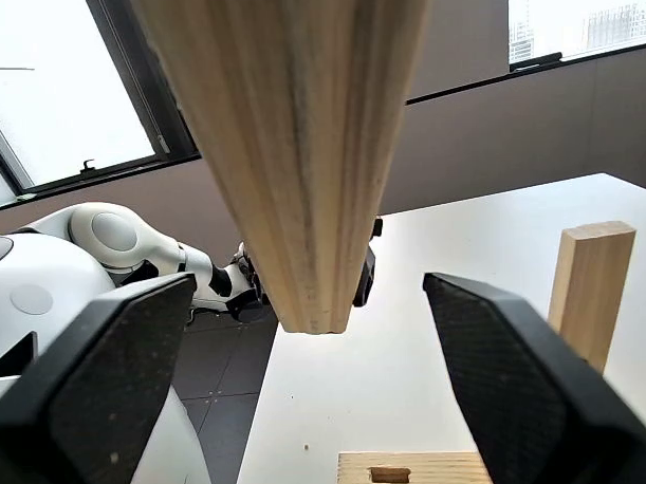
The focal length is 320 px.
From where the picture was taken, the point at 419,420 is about 34 cm away.
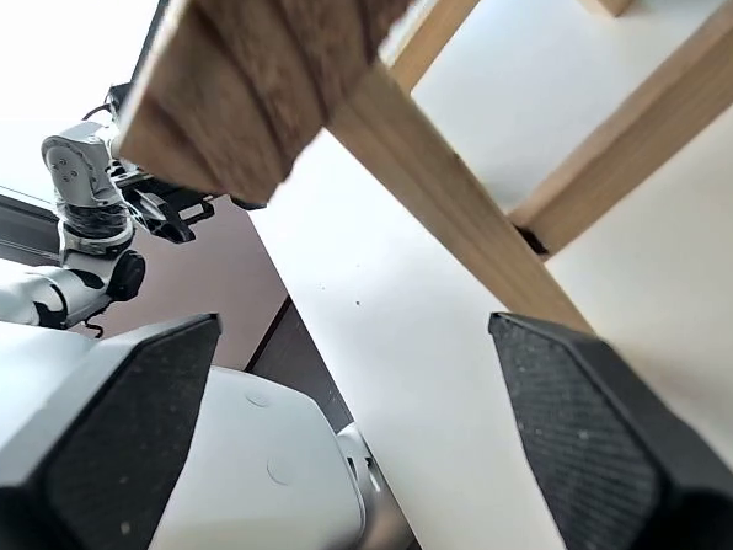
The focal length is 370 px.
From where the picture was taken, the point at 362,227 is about 41 cm away.
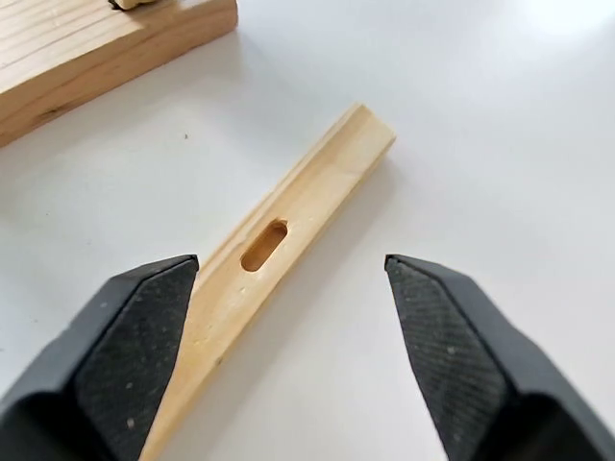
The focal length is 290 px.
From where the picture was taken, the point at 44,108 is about 14 cm away.
